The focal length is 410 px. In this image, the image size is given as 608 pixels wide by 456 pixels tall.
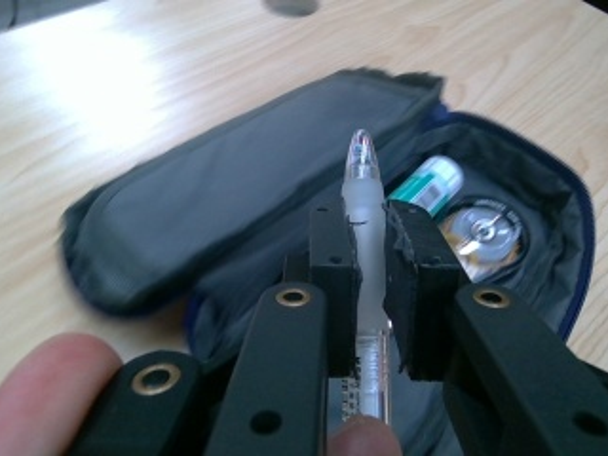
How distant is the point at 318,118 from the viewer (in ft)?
0.768

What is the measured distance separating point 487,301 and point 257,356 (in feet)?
0.139

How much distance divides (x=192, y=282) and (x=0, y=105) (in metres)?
0.205

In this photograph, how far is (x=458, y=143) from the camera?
249 millimetres

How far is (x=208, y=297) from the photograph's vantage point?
0.177m

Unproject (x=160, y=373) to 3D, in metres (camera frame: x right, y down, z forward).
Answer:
(-0.022, 0.022, 0.064)

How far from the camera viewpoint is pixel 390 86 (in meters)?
0.250

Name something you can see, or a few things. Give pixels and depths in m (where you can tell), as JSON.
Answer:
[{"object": "folded-back lid", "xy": [236, 202], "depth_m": 0.190}, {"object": "clear pen", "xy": [363, 202]}, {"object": "open pencil case", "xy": [532, 202], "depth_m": 0.237}]

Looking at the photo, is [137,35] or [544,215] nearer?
[544,215]

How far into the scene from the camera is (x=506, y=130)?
228mm

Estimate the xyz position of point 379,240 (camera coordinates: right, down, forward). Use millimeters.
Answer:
(21, 3, 114)

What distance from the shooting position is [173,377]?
0.061m

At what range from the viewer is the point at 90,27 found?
321 millimetres

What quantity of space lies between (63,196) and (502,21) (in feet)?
1.269

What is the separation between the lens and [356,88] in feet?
0.840

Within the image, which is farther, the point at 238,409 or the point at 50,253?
the point at 50,253

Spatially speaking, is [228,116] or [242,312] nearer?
[242,312]

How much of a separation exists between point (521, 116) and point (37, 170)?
32.7 centimetres
